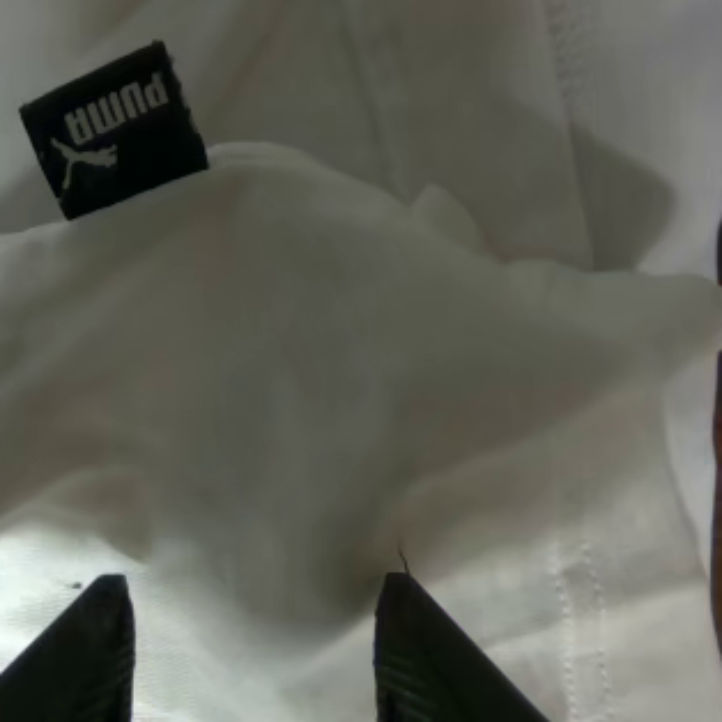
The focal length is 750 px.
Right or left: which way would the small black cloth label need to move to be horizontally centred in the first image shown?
Right

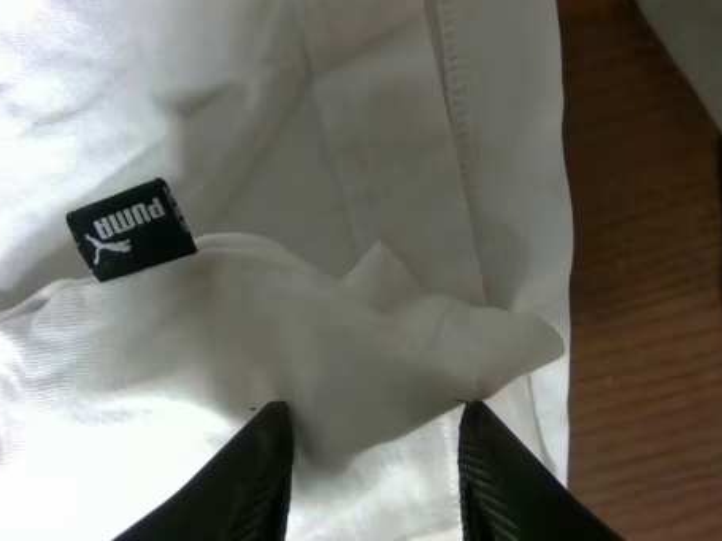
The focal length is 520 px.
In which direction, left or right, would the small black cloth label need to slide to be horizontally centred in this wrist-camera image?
Right

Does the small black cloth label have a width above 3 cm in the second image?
No

